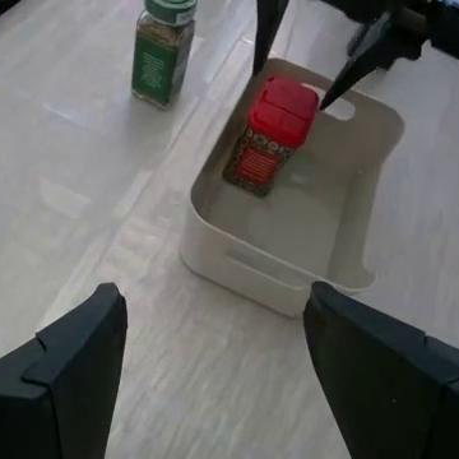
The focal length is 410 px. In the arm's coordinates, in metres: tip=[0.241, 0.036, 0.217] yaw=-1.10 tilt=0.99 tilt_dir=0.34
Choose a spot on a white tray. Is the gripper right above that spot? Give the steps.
White tray: pixel (344, 242)
Going straight down, the gripper lands at: (132, 442)
Offset right in the image ≈ 0.176 m
Offset up in the image ≈ 0.162 m
Image right, in the arm's axes = (cos(yaw), sin(yaw)) = (cos(-1.10), sin(-1.10)) = (0.454, -0.891)
Image up, in the arm's axes = (-sin(yaw), cos(yaw)) = (0.891, 0.454)
Move = offset right * image right + offset up * image up = 0.176 * (0.454, -0.891) + 0.162 * (0.891, 0.454) = (0.224, -0.083) m
Goal = tip + move = (0.241, 0.036) + (0.224, -0.083) = (0.465, -0.047) m
Distance to move = sqrt(0.224^2 + (-0.083)^2) = 0.239 m
Lined up (within 0.02 m)? 0.239 >= 0.02, so no
